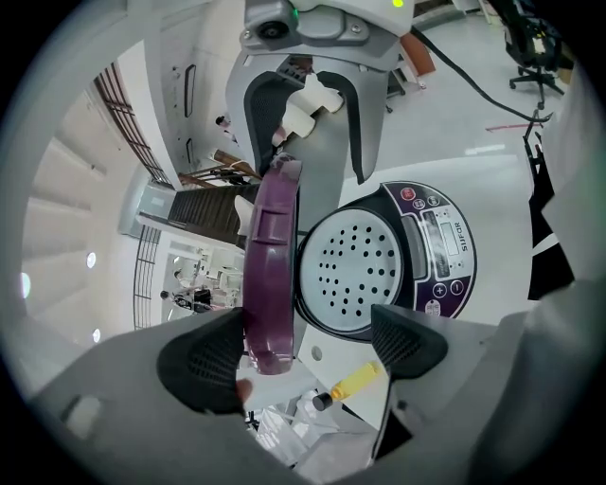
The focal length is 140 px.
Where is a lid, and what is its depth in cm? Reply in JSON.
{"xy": [274, 255], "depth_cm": 9.1}
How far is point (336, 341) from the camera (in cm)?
40.6
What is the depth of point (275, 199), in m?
0.10
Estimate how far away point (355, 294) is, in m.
0.26
